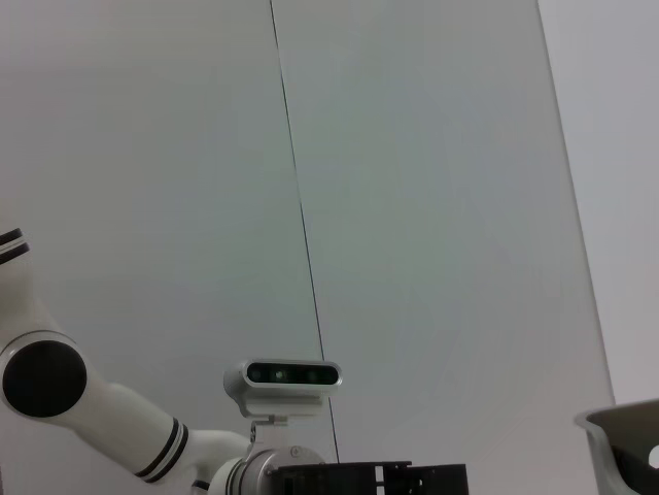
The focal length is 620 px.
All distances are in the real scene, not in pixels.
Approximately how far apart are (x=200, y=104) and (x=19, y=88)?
218mm

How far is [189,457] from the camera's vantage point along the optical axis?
54.9 cm

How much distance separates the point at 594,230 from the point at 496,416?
0.297m

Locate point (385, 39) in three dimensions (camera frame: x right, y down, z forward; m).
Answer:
(0.070, -0.297, 0.890)

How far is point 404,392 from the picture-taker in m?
0.834

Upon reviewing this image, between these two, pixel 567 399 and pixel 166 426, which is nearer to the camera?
pixel 166 426

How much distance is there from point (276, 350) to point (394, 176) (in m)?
0.289

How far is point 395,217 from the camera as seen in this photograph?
866 mm

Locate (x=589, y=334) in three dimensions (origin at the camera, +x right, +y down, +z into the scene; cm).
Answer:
(35.9, 12.1, 89.2)

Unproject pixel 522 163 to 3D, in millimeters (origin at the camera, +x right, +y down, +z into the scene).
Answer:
(269, -124, 906)

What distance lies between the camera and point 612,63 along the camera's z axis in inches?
33.22

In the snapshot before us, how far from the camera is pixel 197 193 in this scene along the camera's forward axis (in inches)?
32.10

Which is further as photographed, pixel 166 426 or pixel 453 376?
pixel 453 376

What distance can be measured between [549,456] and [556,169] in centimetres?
40.2

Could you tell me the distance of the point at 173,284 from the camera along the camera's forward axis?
0.796 meters

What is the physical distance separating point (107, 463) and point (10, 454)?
109 millimetres

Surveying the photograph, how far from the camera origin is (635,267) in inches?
33.33

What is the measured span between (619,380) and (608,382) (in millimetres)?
19

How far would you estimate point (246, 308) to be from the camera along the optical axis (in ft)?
2.661

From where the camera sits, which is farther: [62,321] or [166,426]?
[62,321]

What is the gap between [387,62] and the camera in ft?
2.910
